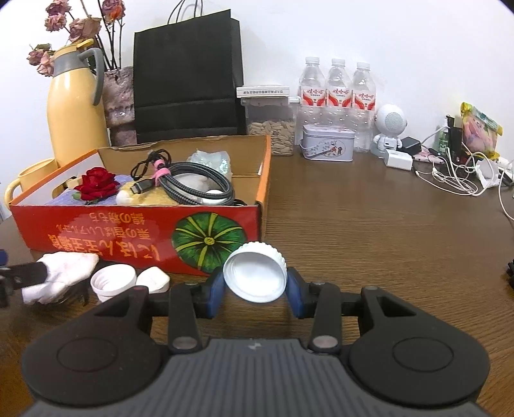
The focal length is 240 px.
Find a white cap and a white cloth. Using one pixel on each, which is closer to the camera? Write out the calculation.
White cap: pixel (254, 269), depth ≈ 13.6 cm
White cloth: pixel (68, 268), depth ≈ 17.0 cm
Comparison: 13.6 < 17.0
Answer: white cap
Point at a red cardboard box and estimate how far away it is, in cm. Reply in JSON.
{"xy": [181, 239], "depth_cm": 17.8}
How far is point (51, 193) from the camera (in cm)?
26.4
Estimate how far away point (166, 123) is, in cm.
49.9
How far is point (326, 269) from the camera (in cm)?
20.6
